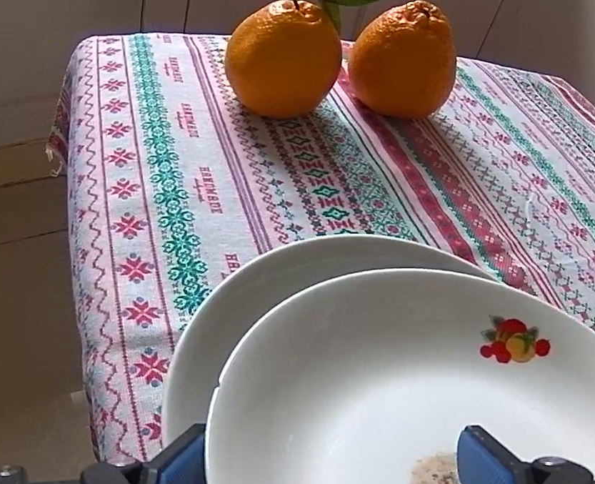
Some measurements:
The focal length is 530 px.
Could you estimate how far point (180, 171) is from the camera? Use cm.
Depth: 29.9 centimeters.
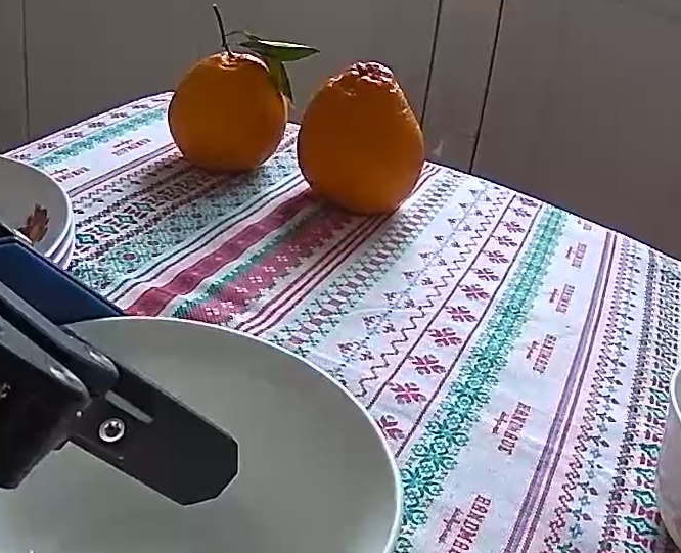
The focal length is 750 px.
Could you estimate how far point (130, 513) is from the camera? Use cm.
Depth: 17.5 centimeters.
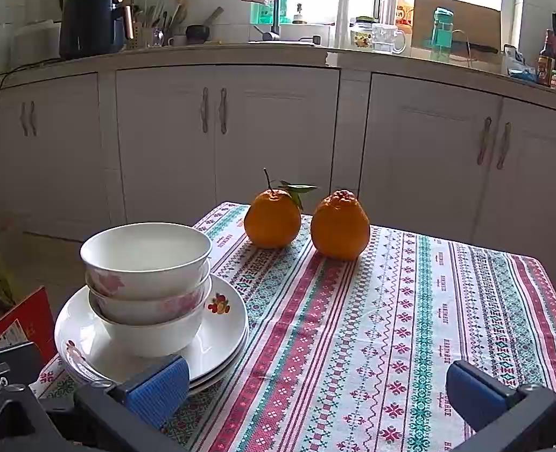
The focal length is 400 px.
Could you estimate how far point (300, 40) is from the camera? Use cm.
Depth: 146.9 centimeters.
